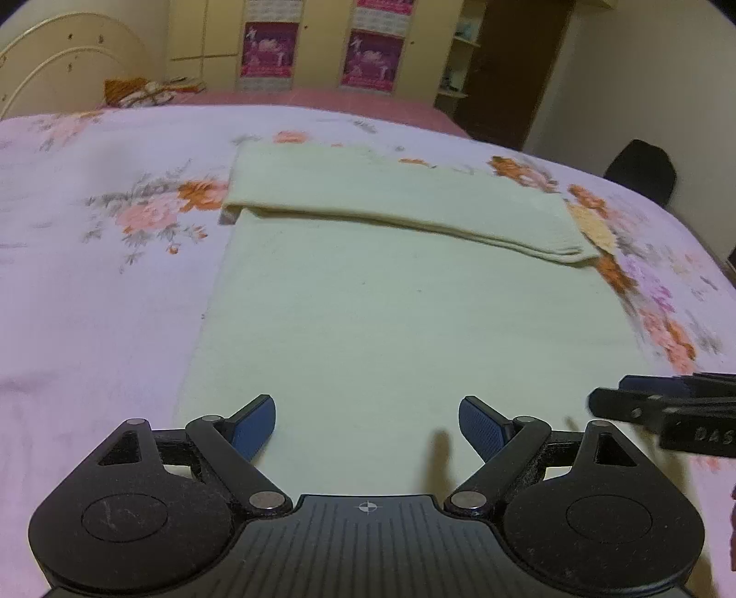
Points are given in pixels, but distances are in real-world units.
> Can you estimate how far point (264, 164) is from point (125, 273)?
around 19.0 centimetres
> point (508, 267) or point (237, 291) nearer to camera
point (237, 291)
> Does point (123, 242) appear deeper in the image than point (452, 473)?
yes
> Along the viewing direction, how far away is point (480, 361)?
around 19.4 centimetres
